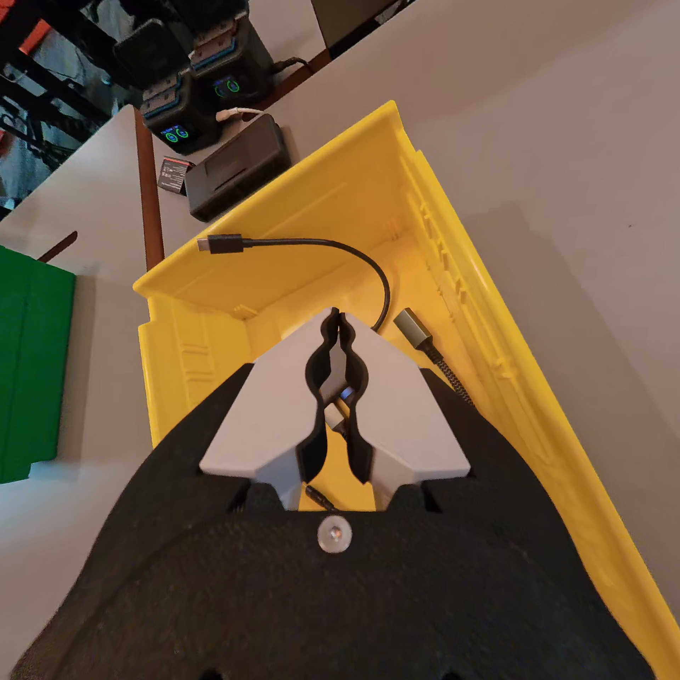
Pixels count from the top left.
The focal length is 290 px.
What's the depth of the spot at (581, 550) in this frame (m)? 0.128 metres
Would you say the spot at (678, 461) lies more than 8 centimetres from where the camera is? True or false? True
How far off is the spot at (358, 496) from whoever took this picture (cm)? 22.5 centimetres
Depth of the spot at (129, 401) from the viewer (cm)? 34.7 centimetres
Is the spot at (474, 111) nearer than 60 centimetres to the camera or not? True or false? True
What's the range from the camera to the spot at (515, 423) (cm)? 15.2 centimetres
